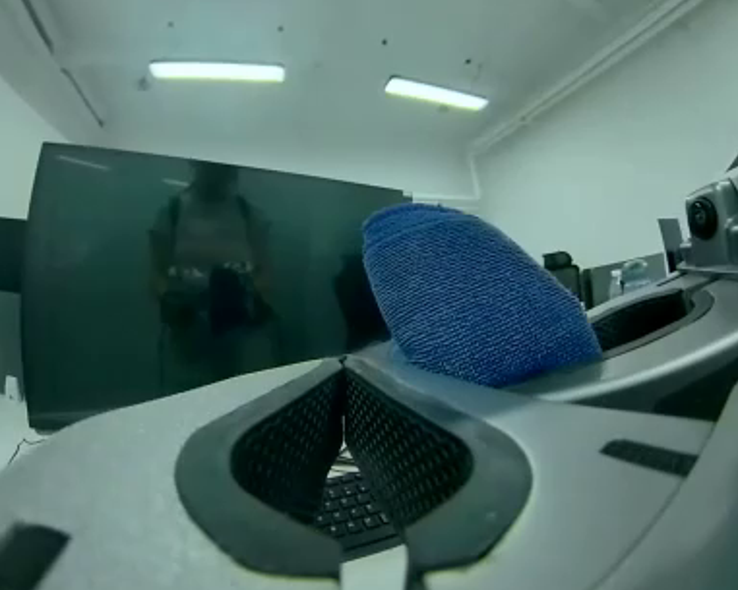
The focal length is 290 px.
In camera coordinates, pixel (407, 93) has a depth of 235 cm.
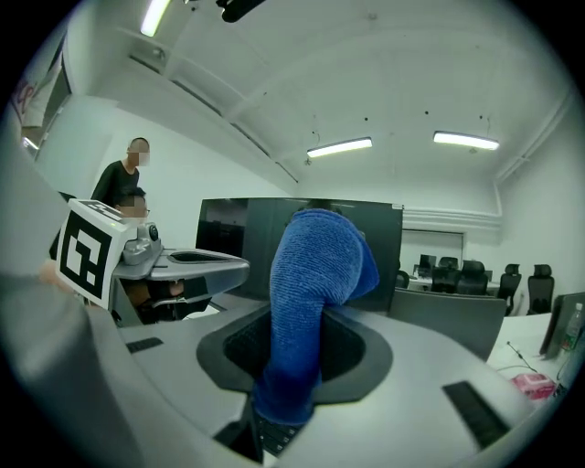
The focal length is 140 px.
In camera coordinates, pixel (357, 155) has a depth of 281 cm.
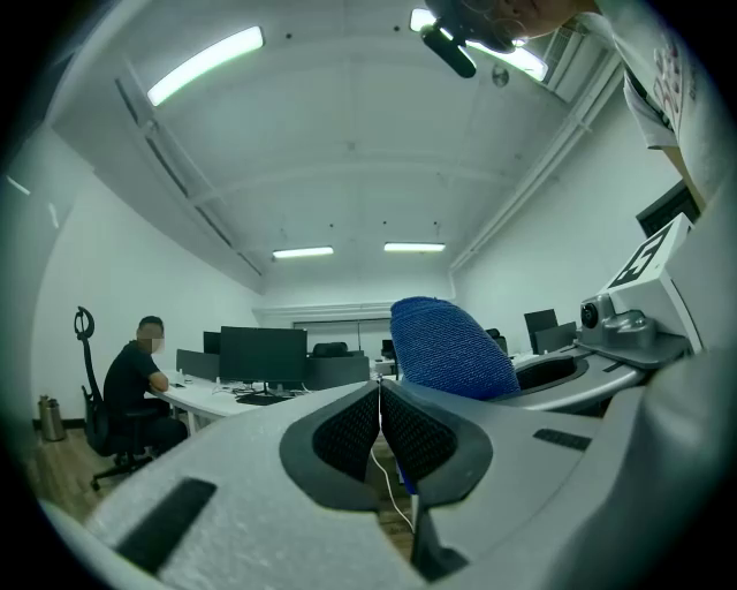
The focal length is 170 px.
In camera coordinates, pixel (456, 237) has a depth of 374 cm.
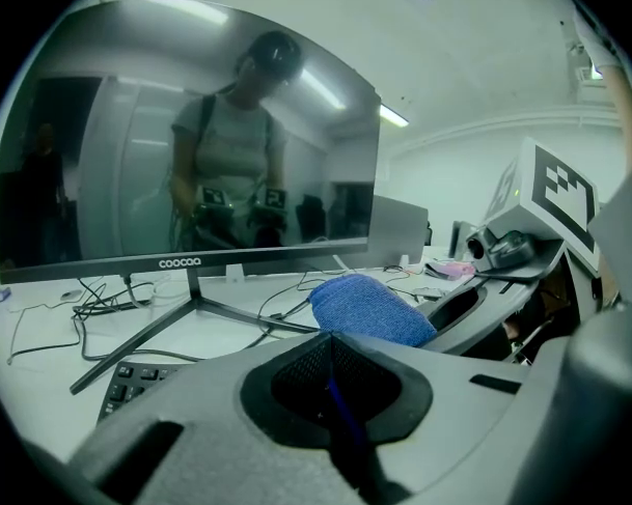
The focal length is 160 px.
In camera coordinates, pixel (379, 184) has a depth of 336 cm.
